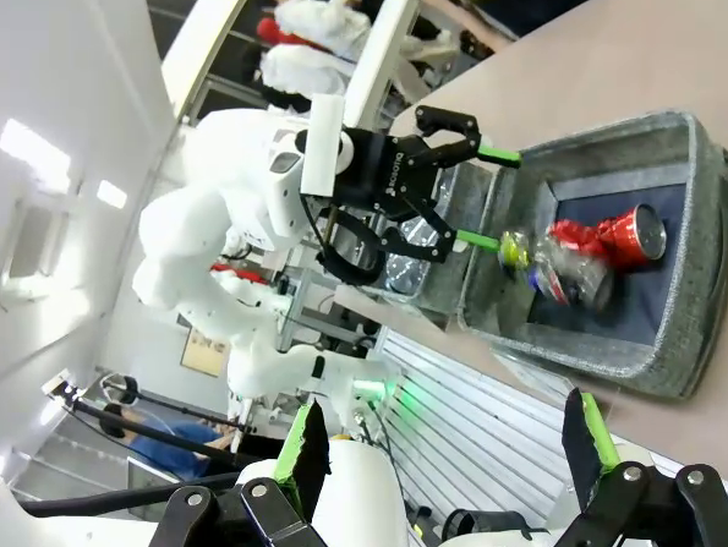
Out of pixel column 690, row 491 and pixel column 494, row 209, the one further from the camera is pixel column 494, row 209.
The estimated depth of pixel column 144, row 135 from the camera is 4.35 m.
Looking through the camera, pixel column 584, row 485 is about 0.10 m away.
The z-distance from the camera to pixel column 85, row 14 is 2.08 m.
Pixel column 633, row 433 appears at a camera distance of 0.32 m.
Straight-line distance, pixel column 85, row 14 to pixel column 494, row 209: 2.92 m.
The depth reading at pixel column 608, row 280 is 0.37 m.
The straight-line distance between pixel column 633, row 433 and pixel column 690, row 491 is 0.31 m.
